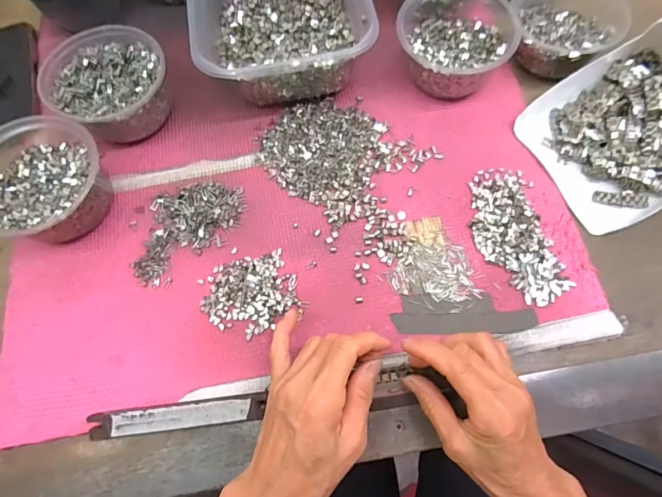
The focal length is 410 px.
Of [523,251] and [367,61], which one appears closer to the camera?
[523,251]

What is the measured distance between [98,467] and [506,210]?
0.413m

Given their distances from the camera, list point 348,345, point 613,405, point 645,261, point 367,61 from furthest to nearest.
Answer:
point 367,61 → point 645,261 → point 613,405 → point 348,345

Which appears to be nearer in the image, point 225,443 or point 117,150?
point 225,443

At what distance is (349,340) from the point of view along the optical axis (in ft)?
0.924

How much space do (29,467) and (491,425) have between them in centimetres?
36.3

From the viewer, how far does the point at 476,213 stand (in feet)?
1.255

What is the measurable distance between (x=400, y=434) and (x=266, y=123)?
0.332 meters

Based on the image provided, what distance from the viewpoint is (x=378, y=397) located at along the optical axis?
0.324 m

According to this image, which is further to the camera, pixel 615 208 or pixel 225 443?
pixel 615 208

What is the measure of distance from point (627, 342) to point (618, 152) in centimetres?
17.9

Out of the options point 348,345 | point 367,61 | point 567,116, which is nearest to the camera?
point 348,345

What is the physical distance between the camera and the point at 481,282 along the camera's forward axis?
359mm

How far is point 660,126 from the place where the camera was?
0.369 metres

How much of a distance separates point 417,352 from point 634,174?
28.4 cm

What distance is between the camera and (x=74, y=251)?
1.314 ft

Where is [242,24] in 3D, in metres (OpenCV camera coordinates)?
(-0.096, -0.246, 0.465)

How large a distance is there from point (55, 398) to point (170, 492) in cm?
12.3

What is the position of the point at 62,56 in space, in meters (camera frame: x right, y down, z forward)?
(-0.261, -0.187, 0.424)

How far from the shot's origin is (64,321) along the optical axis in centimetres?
37.6

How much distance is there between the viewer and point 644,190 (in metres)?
0.374

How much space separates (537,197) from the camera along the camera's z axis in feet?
1.264

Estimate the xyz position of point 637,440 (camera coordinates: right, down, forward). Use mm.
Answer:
(729, 457, 918)
